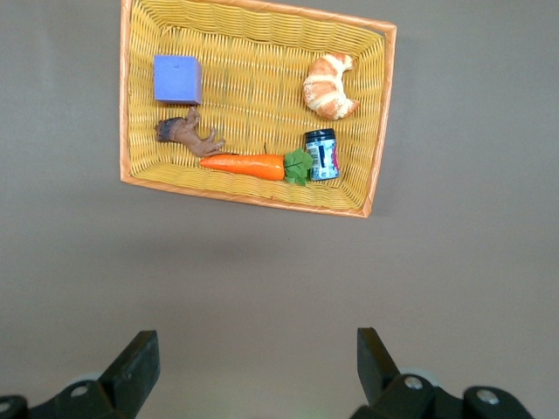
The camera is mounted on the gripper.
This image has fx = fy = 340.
What distance separates the surface at 234,227 from the camera, in millimetres? Roughly is fine. Just the number.
596

Looking at this photo, would you say the surface at 227,370 is nearer to the camera than the surface at 198,32? Answer yes or no.
No.

Less than 1000 millimetres from the camera: is that where the yellow tray at pixel 376,113 is? Answer yes or no.
Yes.

The surface at 145,112 to the yellow tray at pixel 376,113, how far, in millimetres? Roughly is fine. Just the number.
360

What's the range from the camera to the surface at 365,189, in millimetres? Roughly is fine. Just the number.
540

I want to know how far the surface at 145,112 is from the camera. (Unit: millimetres) Roughly is fine. Just the number.
529

So is the surface at 88,181 further from the camera than 1000 millimetres, would you say? Answer yes or no.
No.

